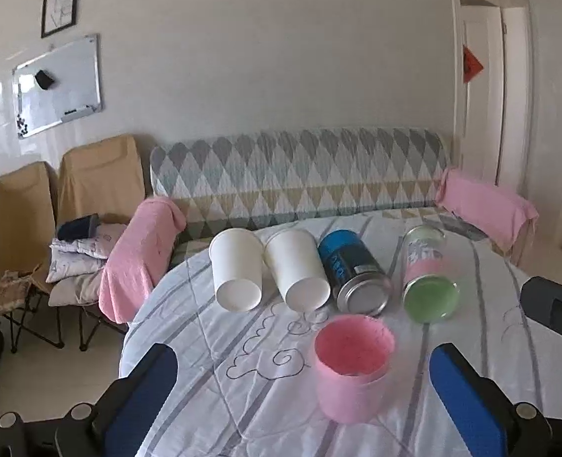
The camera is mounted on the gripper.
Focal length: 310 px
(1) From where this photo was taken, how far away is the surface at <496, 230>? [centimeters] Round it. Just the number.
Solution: 115
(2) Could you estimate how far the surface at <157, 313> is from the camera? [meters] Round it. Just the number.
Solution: 0.34
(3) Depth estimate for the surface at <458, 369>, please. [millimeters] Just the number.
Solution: 78
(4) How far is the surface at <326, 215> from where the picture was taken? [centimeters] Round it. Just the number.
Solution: 145
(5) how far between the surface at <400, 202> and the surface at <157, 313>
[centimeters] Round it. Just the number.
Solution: 142
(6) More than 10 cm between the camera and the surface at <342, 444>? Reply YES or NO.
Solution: YES
